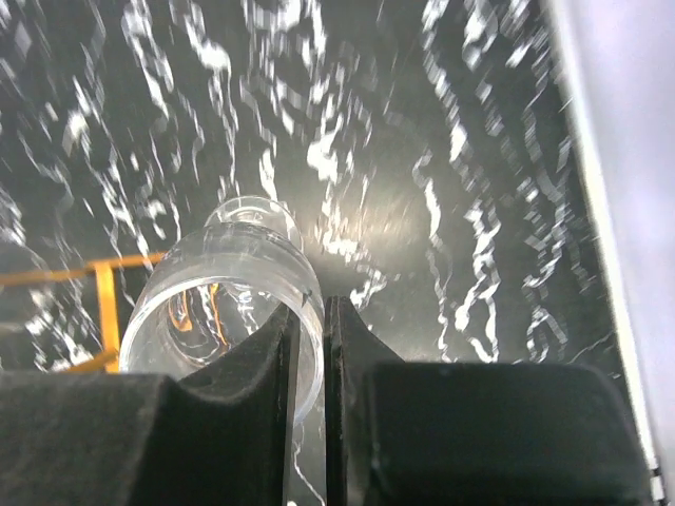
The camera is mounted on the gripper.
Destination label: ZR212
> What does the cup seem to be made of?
It seems to be made of clear glass or plastic.
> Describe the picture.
A black gripper is at the rim of a clear glass above a dark surface with white marbling, with an orange-yellow frame to the left.
> How far are the spot at column 83, row 351 and the spot at column 615, row 42 from each other? In centimetres, please. A rough figure will do. Write numbers in words.
fifty-six centimetres
> If you measured from the camera, would the point at column 105, row 289 or the spot at column 173, row 103 be closer?
the point at column 105, row 289
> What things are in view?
A clear glass, black gripper fingers, an orange-yellow frame, a dark marbled surface and a pale edge
> Compute the depth of the spot at column 314, row 26 in camera coordinates. In centimetres, please. A rough figure will do. Write numbers in words.
thirty-eight centimetres
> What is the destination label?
ZR212
